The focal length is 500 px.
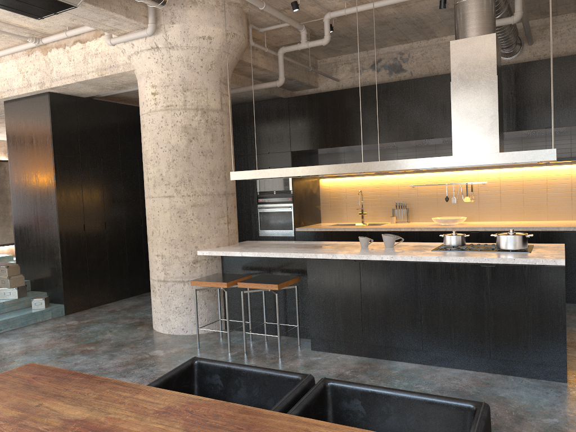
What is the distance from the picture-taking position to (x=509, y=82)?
20.7 ft

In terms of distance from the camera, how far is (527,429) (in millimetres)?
3123

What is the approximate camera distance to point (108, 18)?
488cm

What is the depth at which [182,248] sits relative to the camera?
554 centimetres

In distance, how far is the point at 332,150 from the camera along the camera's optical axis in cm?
810

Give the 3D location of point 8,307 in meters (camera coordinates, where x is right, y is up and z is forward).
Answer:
(-3.62, -1.18, 6.46)

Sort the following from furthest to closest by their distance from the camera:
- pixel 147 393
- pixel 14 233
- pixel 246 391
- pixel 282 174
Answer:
pixel 14 233 → pixel 282 174 → pixel 246 391 → pixel 147 393

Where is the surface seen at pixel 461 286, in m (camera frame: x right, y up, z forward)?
(1.43, -0.58, 4.11)

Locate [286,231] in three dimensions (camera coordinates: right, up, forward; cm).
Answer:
(-3, -25, 804)

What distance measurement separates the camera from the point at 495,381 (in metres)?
3.89

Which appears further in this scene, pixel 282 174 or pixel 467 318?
pixel 282 174

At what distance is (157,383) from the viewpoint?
2.29 meters

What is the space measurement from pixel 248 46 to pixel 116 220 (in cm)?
326

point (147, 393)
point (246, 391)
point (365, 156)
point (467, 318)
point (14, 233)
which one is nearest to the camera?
point (147, 393)

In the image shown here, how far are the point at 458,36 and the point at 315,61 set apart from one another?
178 inches

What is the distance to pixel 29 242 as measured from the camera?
7.05 metres

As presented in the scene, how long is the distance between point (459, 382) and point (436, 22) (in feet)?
16.6

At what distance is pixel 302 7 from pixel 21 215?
482 centimetres

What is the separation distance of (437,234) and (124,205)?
4.70m

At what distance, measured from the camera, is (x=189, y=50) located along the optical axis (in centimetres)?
537

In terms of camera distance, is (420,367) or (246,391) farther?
(420,367)

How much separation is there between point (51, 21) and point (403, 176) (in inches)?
213

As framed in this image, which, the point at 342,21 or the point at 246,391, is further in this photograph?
the point at 342,21
